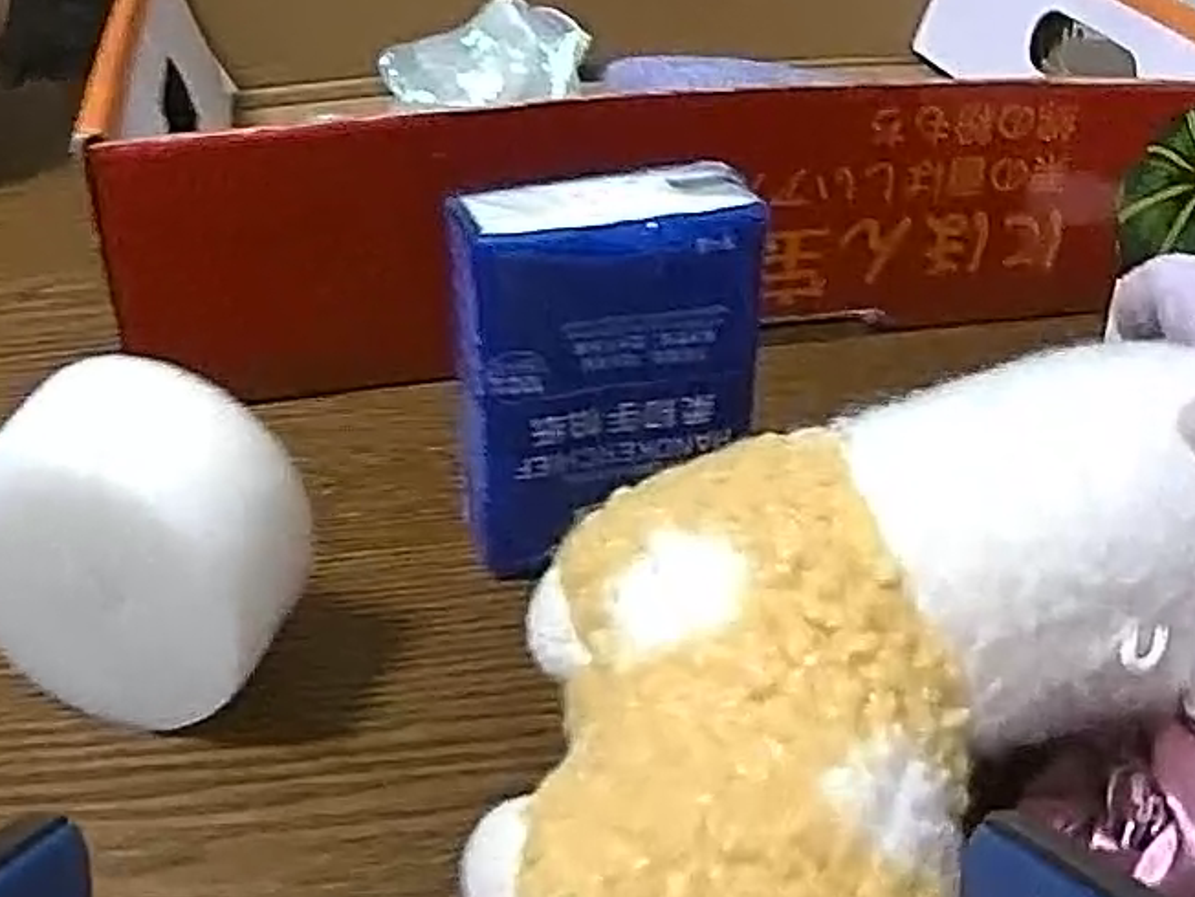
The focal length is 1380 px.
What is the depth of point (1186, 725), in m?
0.169
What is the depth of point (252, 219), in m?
0.294
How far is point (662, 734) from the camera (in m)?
0.163
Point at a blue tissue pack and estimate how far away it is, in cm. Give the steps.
Position in the image: (613, 292)
Opposite edges: (457, 376), (755, 362)
Apparent size = sqrt((755 - 457)**2 + (376 - 362)**2) = 298 px
Actual size ~ 5.5 cm
Depth = focal length * actual size / apparent size = 1380 * 5.5 / 298 = 25.5 cm
